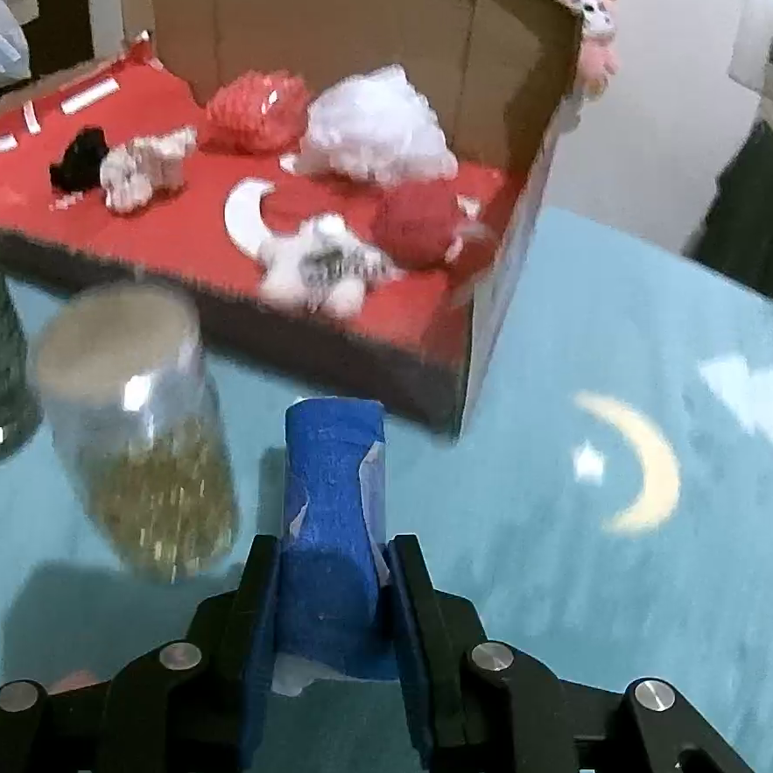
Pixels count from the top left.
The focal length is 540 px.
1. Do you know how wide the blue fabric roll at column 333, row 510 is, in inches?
0.9 in
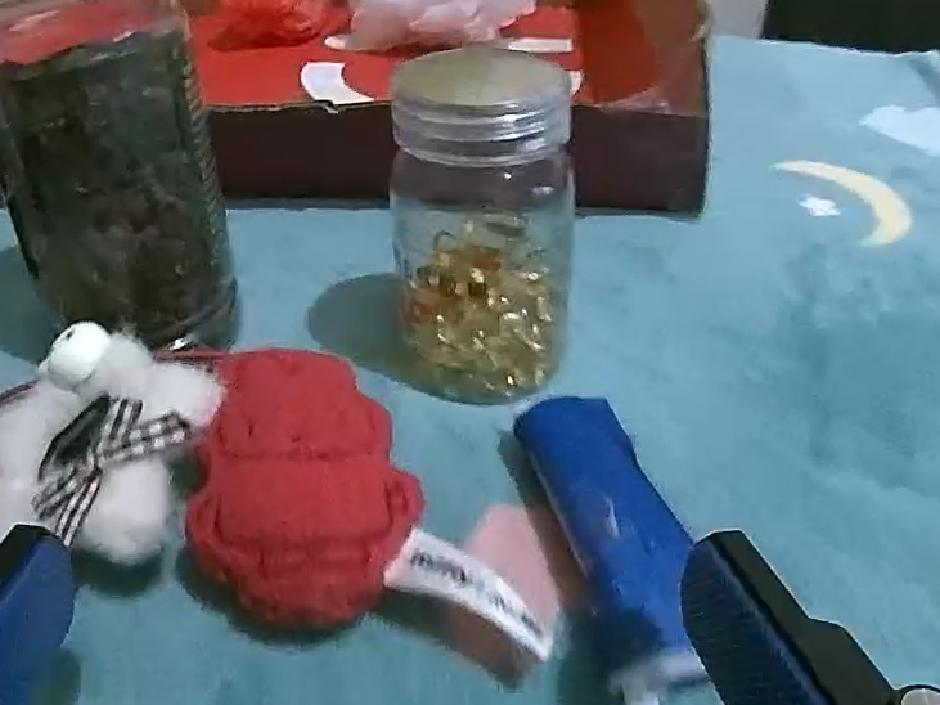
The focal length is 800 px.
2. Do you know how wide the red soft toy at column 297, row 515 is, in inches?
1.6 in
